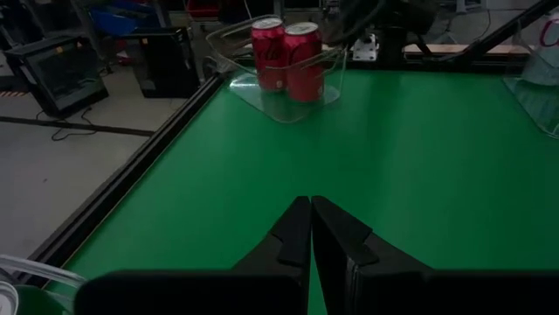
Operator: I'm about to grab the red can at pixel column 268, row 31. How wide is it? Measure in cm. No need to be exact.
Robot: It's about 5 cm across.
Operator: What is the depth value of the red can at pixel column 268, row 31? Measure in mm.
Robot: Estimated at 446 mm.
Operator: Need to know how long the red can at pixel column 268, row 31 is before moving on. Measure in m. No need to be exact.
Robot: 0.12 m, roughly.
